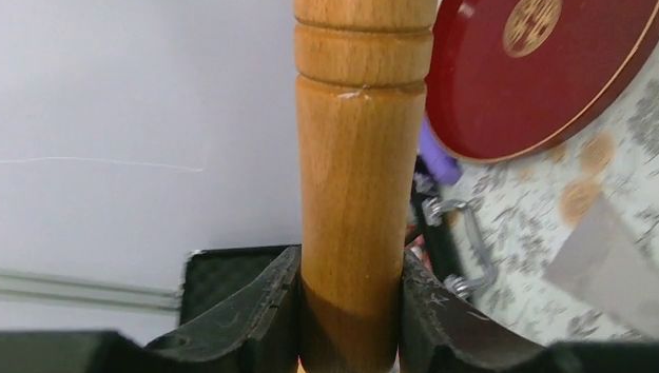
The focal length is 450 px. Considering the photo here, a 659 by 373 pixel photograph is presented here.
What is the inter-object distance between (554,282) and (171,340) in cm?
35.6

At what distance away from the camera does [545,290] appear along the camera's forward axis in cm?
36.1

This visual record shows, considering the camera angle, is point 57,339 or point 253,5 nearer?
point 57,339

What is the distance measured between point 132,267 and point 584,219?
0.610m

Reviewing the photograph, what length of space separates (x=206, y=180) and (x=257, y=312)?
1.946 feet

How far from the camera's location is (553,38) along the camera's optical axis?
0.409m

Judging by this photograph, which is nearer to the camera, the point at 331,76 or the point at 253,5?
the point at 331,76

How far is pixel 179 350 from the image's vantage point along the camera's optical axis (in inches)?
2.57

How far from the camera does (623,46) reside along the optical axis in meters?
0.340

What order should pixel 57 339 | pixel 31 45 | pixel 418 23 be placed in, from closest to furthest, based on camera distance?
1. pixel 57 339
2. pixel 418 23
3. pixel 31 45

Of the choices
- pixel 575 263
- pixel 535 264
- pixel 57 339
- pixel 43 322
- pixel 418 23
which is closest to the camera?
pixel 57 339

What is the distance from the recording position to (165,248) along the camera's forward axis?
27.16 inches

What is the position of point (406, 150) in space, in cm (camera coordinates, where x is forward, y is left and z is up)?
(9.5, -1.6, 0.8)

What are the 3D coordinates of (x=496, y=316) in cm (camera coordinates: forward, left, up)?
(40.2, -15.2, -11.9)

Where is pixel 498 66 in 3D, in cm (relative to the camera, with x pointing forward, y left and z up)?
(47.2, -17.9, 12.7)

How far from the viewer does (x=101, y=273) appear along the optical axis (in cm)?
67.9

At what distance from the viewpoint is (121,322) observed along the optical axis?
2.216 ft

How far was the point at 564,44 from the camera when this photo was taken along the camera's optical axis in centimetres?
39.5

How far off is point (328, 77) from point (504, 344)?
56 millimetres

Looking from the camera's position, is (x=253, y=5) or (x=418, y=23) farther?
(x=253, y=5)

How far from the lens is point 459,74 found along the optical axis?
53.4cm

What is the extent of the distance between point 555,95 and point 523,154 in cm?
6.1

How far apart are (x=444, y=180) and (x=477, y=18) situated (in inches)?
7.90
